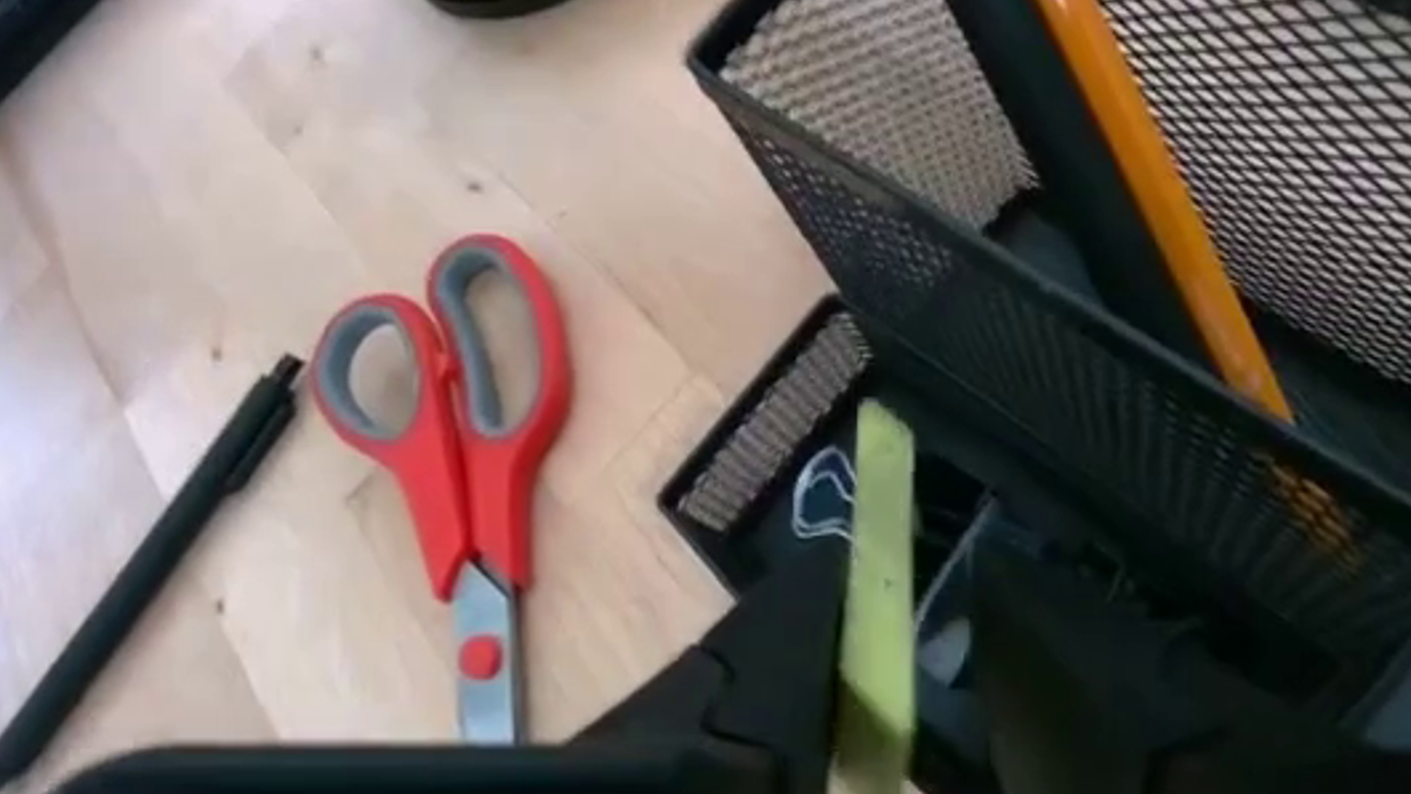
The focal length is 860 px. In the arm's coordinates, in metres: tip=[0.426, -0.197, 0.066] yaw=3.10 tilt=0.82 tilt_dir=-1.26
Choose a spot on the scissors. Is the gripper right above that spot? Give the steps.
Scissors: pixel (461, 456)
Spot straight below the gripper: (901, 570)
Error right in the picture ≈ -0.126 m
Error up in the picture ≈ 0.050 m
Picture right, in the arm's axes = (cos(yaw), sin(yaw)) = (cos(3.10), sin(3.10)) = (-0.999, 0.042)
Picture up, in the arm's axes = (-sin(yaw), cos(yaw)) = (-0.042, -0.999)
Move = error right × picture right + error up × picture up = -0.126 × (-0.999, 0.042) + 0.050 × (-0.042, -0.999) = (0.124, -0.055) m
New position = tip + move = (0.426, -0.197) + (0.124, -0.055) = (0.550, -0.252) m
Distance to move = √(0.124² + (-0.055)²) = 0.136 m
Lined up (within 0.02 m)? 0.136 ≥ 0.02, so no
